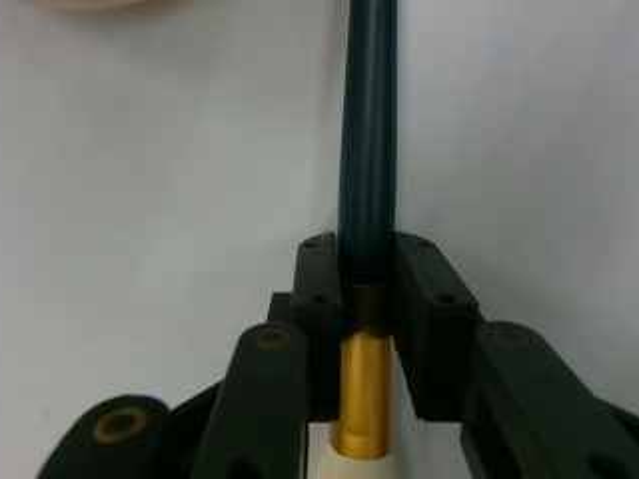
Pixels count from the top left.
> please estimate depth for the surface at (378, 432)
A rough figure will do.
9 cm.
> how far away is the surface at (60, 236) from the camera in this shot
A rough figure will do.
11 cm.
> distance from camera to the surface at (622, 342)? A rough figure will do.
10 cm.
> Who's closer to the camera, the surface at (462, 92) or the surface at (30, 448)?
The surface at (462, 92).
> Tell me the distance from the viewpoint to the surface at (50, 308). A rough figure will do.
11 cm.
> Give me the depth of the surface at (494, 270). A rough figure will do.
10 cm.
